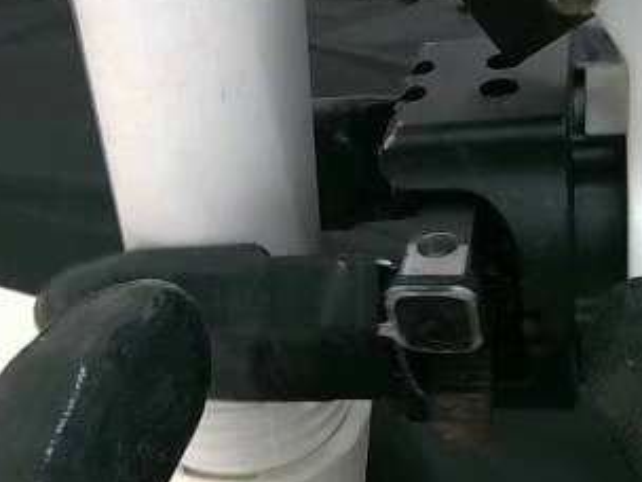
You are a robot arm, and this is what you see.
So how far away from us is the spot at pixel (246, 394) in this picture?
4.8 inches.
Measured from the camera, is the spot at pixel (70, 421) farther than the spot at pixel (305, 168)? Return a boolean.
False
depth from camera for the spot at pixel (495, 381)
4.8 inches.
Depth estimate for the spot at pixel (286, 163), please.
5.4 inches.
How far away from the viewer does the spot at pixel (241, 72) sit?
5.0 inches.
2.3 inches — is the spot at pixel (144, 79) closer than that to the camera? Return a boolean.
False
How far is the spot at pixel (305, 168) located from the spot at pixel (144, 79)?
1.2 inches.
